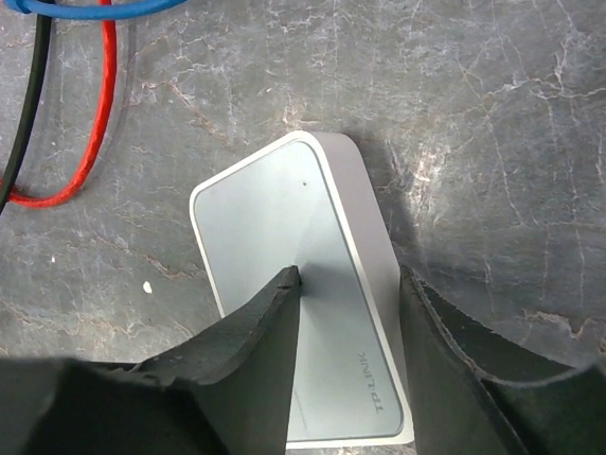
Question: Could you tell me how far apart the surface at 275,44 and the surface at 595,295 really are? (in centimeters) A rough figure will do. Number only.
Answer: 14

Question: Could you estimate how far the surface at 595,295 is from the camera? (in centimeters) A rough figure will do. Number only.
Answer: 12

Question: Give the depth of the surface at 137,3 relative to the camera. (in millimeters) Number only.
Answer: 196

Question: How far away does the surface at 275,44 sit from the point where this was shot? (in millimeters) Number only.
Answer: 175

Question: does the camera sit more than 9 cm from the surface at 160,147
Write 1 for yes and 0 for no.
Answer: 1

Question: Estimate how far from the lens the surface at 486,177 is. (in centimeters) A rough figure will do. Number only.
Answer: 13

